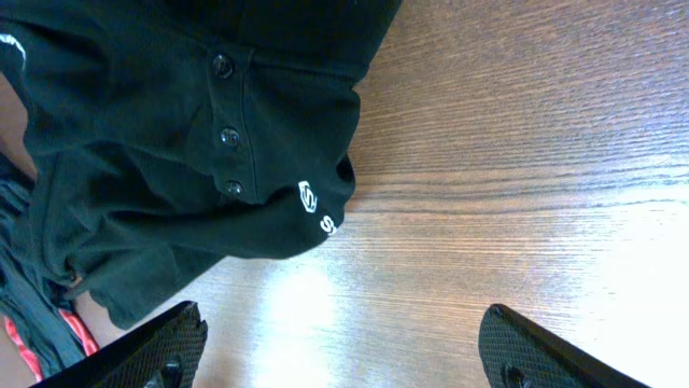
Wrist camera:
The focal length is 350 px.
Q: Give an estimate of the distance between the surface at (130, 303) and the surface at (607, 287).
a) 130.8 inches b) 69.4 inches c) 36.8 inches d) 19.5 inches
A: d
Q: Less than 5 inches from the camera: is that where the surface at (223, 78) is?
a) No b) Yes
A: a
Q: What's the depth to the surface at (213, 330)?
a) 6.0 inches b) 3.7 inches c) 9.7 inches d) 15.7 inches
A: d
Q: Can you tell how far the surface at (130, 303) is from the camera?
a) 41.6 inches b) 17.4 inches c) 26.9 inches
A: b
Q: depth from camera for the surface at (37, 364)
a) 26.9 inches b) 51.1 inches
A: a
Q: Which is at a greater distance from the camera, the surface at (607, 287) or the surface at (25, 360)?
a) the surface at (25, 360) b) the surface at (607, 287)
A: a
Q: Report the depth value at the surface at (320, 105).
a) 7.3 inches b) 3.4 inches
A: a
